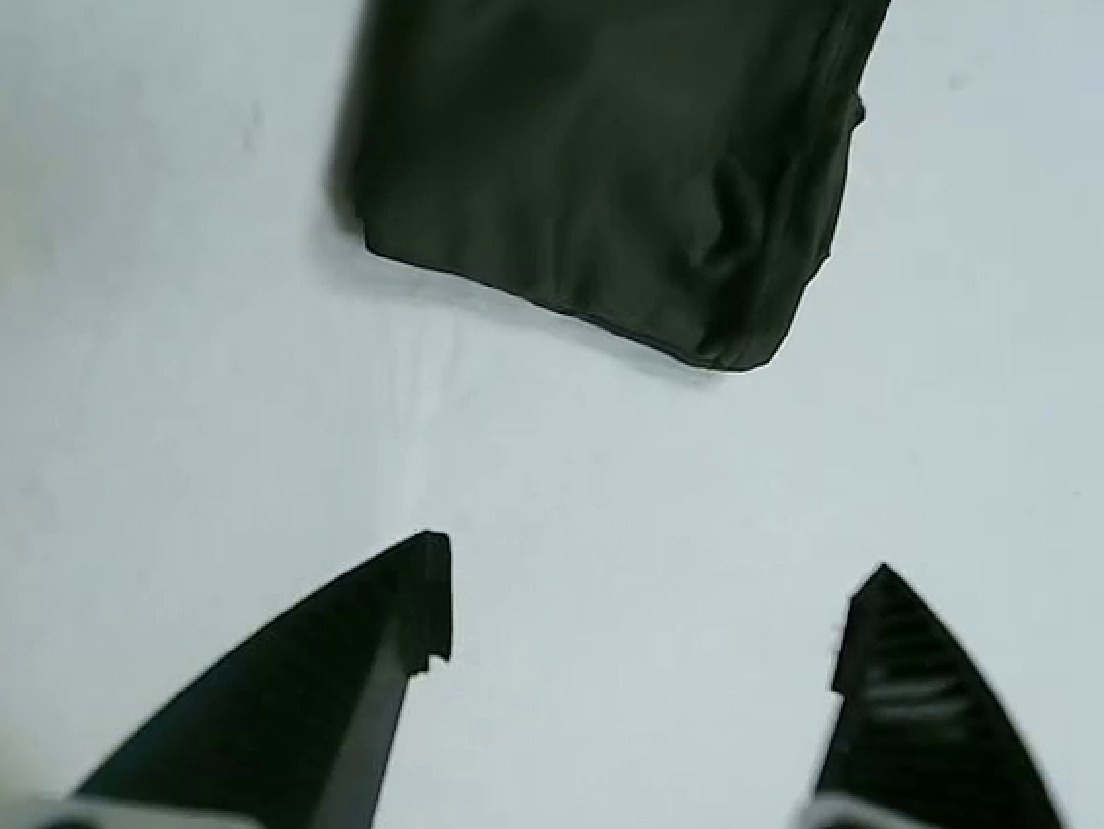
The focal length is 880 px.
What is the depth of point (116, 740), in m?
0.28
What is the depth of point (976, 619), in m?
0.36
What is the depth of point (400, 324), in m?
0.30
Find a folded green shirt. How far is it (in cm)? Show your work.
Pixel: (617, 145)
Edges: (359, 54), (846, 180)
Apparent size = sqrt((846 - 359)**2 + (180 - 54)**2) = 503 px
Real size ~ 17.0 cm
Depth = focal length * real size / apparent size = 880 * 17.0 / 503 = 29.7 cm
